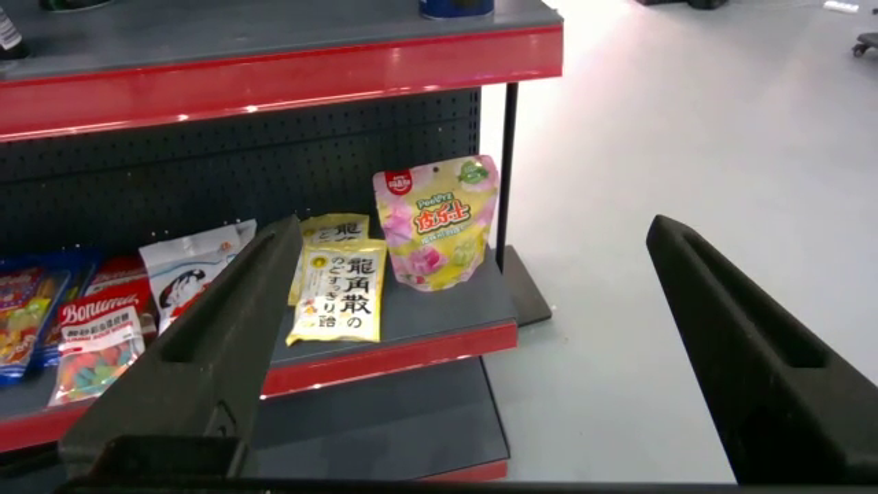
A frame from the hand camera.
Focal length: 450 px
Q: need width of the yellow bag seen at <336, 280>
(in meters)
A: 0.117 m
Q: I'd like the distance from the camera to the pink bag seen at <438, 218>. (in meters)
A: 0.631 m
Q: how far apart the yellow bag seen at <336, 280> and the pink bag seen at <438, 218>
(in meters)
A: 0.190 m
